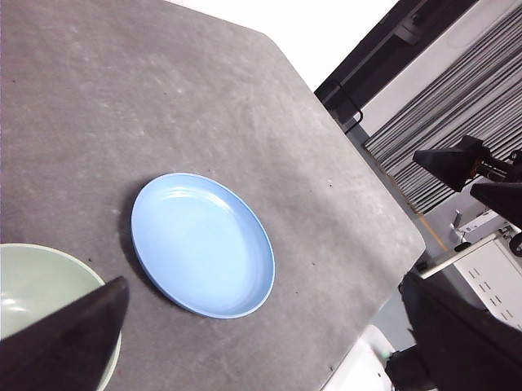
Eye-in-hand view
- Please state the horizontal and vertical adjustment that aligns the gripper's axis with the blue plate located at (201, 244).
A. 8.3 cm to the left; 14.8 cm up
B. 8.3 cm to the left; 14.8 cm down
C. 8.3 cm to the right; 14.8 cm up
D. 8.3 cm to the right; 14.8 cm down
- B
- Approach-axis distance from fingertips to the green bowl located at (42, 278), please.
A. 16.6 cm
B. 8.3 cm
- A
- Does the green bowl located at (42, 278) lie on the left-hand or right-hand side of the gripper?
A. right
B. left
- B
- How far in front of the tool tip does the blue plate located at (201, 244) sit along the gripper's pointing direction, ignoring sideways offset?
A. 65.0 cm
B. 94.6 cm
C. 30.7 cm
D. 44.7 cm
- C
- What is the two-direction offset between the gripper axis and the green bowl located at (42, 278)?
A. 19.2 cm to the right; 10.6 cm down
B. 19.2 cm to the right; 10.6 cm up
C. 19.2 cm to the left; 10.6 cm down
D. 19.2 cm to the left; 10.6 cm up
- C
